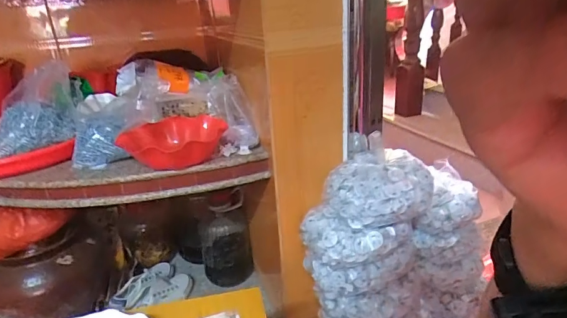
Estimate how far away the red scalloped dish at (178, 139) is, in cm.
86.2
